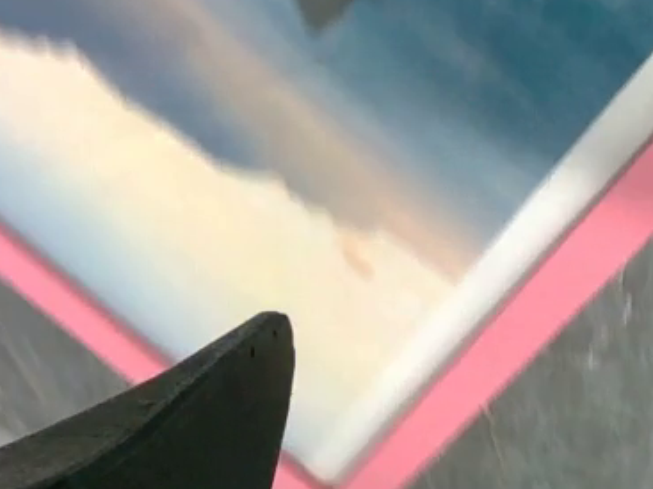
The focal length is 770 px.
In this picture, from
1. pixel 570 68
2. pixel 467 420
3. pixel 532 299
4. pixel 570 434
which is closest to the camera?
pixel 570 68

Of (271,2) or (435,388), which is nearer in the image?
(271,2)

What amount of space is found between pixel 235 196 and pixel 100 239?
0.082 metres

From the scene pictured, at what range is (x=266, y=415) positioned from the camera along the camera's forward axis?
13.7 centimetres

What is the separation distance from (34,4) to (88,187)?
3.08 inches

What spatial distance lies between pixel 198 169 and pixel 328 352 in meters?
0.094

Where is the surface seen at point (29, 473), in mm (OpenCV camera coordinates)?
(-28, 22, 83)

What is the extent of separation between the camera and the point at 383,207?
29.7cm

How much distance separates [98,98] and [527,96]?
18.3 centimetres

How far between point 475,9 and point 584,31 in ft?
0.119

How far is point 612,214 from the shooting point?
0.812 feet

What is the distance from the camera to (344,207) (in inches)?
12.04

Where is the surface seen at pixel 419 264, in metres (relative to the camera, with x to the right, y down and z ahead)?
(0.036, 0.008, 0.298)

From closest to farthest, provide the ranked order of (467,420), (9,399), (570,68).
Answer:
(570,68) < (467,420) < (9,399)

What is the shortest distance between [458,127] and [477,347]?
8.9 cm

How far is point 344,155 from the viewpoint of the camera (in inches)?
11.66

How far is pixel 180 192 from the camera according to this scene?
0.343 meters

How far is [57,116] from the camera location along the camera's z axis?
35.7 cm

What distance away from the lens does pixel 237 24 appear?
0.292 metres

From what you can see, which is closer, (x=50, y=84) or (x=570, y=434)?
(x=570, y=434)

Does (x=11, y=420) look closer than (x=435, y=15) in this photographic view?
No

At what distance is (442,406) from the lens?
0.320 meters

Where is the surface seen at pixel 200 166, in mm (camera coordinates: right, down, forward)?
(-49, -32, 331)
